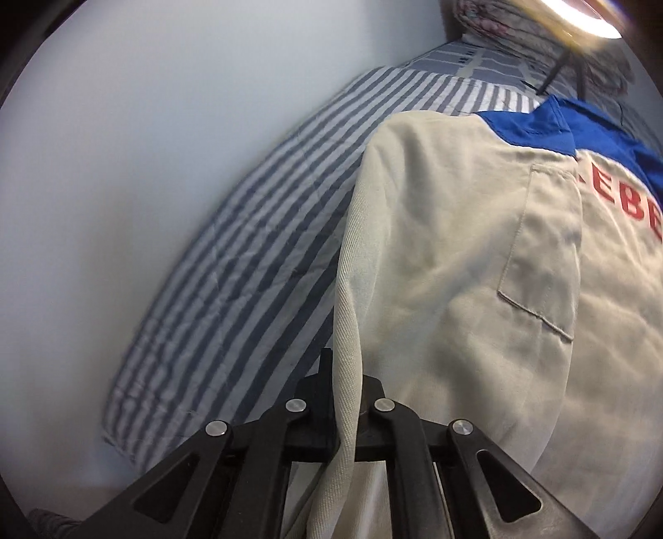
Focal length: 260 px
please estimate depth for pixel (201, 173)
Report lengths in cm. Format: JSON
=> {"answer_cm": 28.5}
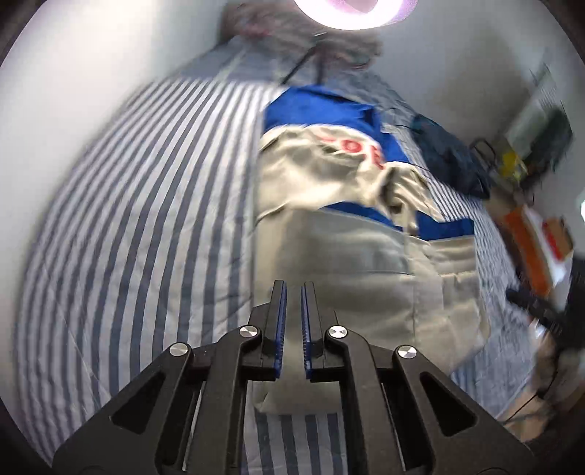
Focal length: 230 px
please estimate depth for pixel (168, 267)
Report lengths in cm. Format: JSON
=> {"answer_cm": 18.6}
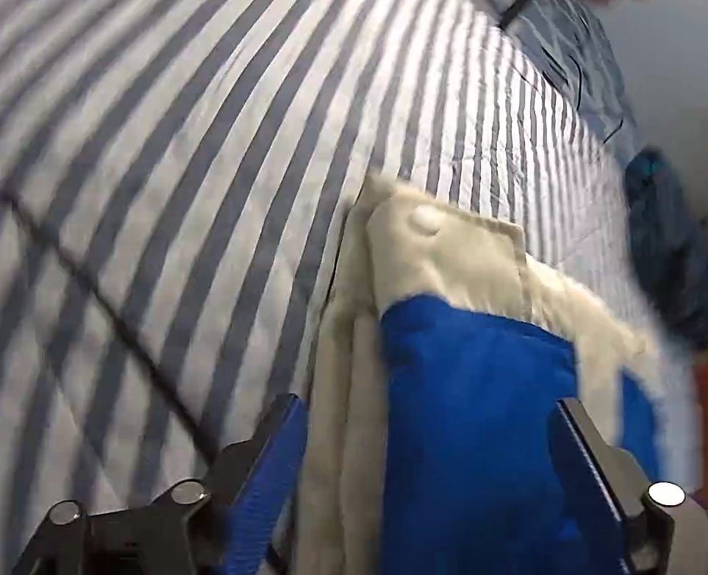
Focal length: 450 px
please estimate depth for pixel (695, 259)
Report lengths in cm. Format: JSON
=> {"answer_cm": 48.3}
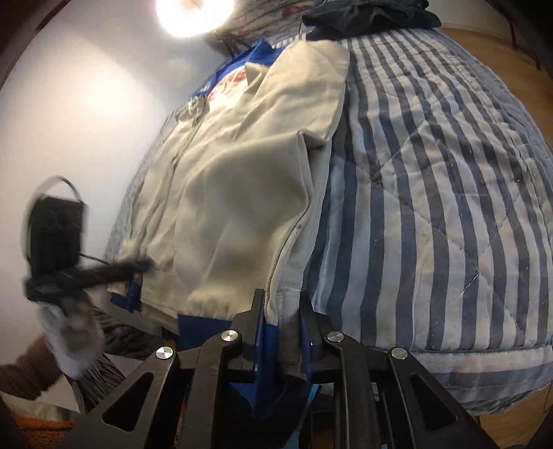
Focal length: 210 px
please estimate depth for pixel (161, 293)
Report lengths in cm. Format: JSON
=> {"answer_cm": 24.4}
